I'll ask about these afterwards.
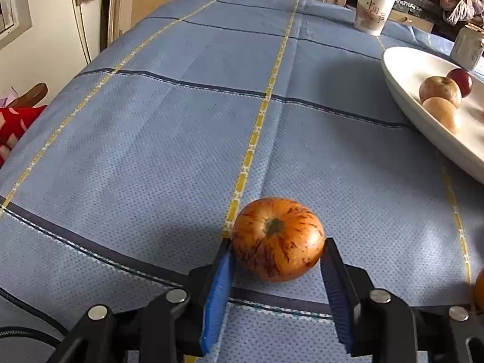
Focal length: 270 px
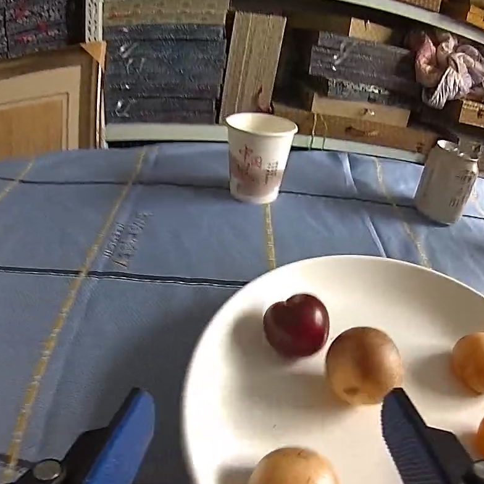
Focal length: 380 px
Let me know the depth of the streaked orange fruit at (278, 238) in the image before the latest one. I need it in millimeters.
105 millimeters.

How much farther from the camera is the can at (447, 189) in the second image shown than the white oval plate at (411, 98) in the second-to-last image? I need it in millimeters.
201 millimeters.

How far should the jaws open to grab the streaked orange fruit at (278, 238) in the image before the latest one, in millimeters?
39 millimeters.

